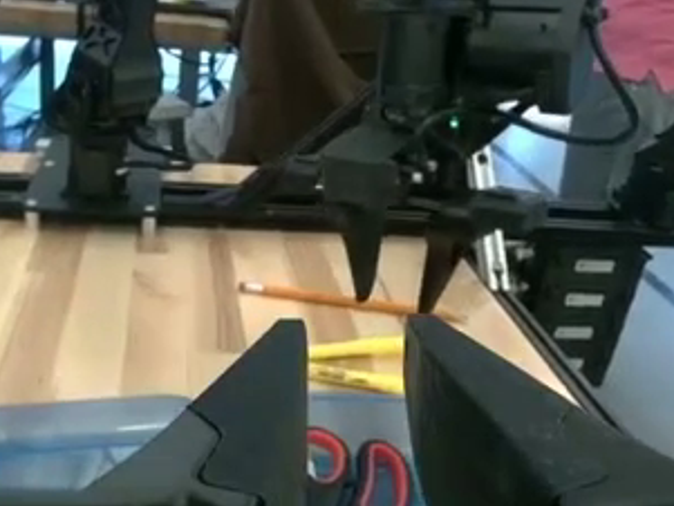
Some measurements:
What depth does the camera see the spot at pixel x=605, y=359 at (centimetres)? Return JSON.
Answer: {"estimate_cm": 86.9}
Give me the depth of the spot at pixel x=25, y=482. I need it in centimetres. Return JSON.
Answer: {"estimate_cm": 38.2}
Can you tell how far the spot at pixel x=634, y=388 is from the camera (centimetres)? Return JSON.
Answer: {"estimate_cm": 220.6}
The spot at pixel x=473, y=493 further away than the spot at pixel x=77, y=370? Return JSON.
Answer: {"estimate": false}
